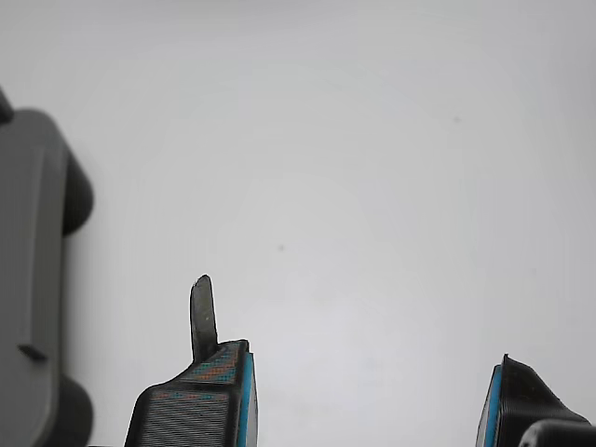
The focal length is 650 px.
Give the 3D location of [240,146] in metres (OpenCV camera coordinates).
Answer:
(-0.035, -0.048, 0.331)

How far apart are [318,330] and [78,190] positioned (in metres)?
0.138

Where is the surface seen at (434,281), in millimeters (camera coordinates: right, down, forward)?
(59, 20, 295)

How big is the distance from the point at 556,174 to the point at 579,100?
6.0 cm

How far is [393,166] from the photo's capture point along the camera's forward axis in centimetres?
32.3

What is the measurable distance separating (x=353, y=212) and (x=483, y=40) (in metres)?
0.145

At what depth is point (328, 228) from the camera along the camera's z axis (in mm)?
309

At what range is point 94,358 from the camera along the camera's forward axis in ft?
0.935

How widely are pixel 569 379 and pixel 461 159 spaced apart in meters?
0.127

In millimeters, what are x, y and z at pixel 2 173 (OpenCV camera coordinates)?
(-146, -31, 272)

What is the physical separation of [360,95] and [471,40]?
8.3 cm

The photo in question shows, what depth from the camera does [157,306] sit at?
11.63 inches

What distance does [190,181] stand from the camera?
32.3 cm

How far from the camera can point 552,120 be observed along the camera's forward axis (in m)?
0.333

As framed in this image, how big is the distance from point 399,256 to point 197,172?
111mm

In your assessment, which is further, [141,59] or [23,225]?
[141,59]

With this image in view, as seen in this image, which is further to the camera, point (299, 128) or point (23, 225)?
point (299, 128)

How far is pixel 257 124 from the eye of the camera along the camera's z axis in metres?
0.337

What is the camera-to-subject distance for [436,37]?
36.1cm

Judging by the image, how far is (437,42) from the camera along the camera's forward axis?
0.359 metres
